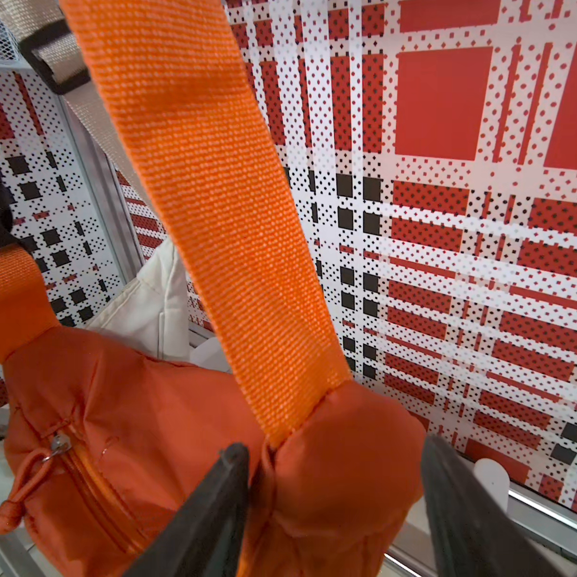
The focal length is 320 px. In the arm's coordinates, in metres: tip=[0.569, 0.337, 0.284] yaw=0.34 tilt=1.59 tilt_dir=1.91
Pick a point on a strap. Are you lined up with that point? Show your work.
Strap: pixel (151, 89)
Spot straight below the gripper: (333, 468)
Offset right in the image ≈ -0.040 m
Offset up in the image ≈ 0.016 m
Image right, in the arm's axes = (cos(yaw), sin(yaw)) = (cos(0.34), sin(0.34)) = (0.943, 0.333)
Image up, in the arm's axes = (-sin(yaw), cos(yaw)) = (-0.333, 0.943)
Move = offset right × image right + offset up × image up = -0.040 × (0.943, 0.333) + 0.016 × (-0.333, 0.943) = (-0.043, 0.002) m
Goal = tip + move = (0.569, 0.337) + (-0.043, 0.002) = (0.526, 0.339) m
Length of the move = √((-0.043)² + 0.002²) = 0.043 m
Lined up (within 0.02 m)? 0.043 ≥ 0.02, so no
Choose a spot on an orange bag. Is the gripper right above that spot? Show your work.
Orange bag: pixel (122, 425)
Spot straight below the gripper: (333, 468)
Offset right in the image ≈ -0.141 m
Offset up in the image ≈ 0.090 m
Image right, in the arm's axes = (cos(yaw), sin(yaw)) = (cos(0.34), sin(0.34)) = (0.943, 0.333)
Image up, in the arm's axes = (-sin(yaw), cos(yaw)) = (-0.333, 0.943)
Move = offset right × image right + offset up × image up = -0.141 × (0.943, 0.333) + 0.090 × (-0.333, 0.943) = (-0.163, 0.038) m
Goal = tip + move = (0.569, 0.337) + (-0.163, 0.038) = (0.406, 0.375) m
Length of the move = √((-0.163)² + 0.038²) = 0.167 m
Lined up (within 0.02 m)? 0.167 ≥ 0.02, so no
